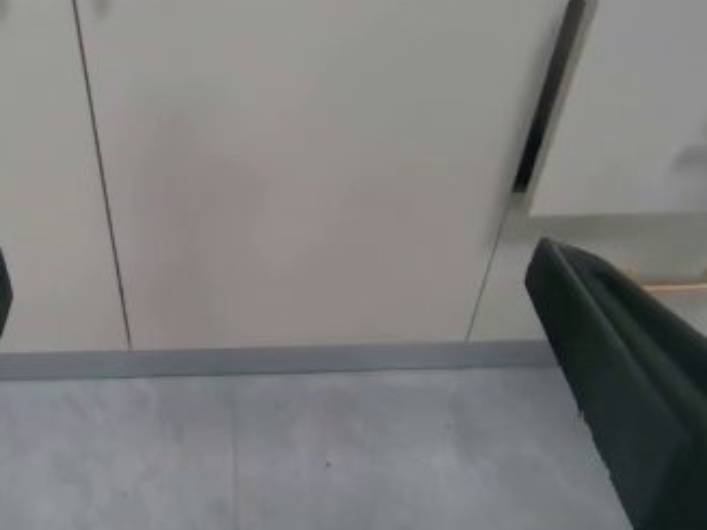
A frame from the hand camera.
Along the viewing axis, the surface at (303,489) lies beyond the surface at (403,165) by 11.2 centimeters.
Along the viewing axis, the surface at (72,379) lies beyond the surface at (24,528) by 18.1 centimeters.
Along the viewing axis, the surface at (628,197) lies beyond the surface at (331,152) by 10.6 centimeters.
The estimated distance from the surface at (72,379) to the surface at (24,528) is 23.0 centimeters.
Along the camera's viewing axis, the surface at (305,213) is 72.5 centimeters out.
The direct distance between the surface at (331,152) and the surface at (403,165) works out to 7.3 centimeters.
